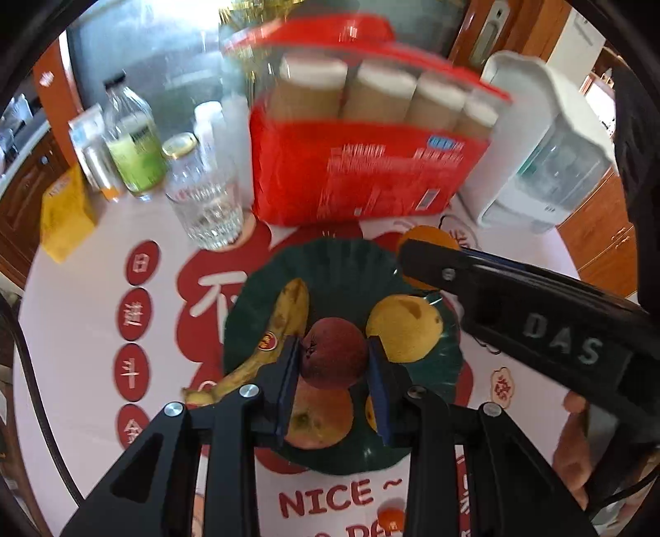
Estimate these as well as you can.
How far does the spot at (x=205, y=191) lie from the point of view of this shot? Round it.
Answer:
9 in
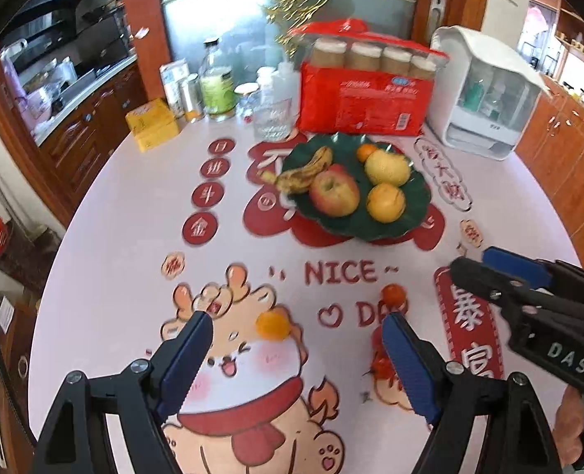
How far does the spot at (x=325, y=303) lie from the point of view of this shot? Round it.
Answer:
11 in
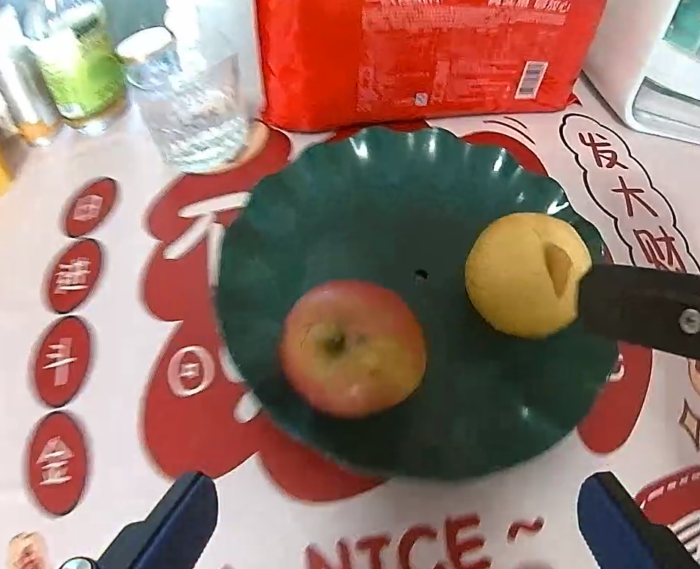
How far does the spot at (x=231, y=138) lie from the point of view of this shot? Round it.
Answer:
13 in
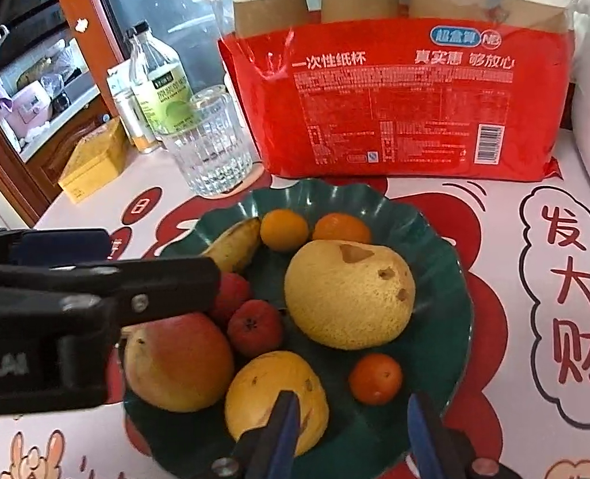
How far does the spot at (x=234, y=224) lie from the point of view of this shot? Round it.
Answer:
12 in
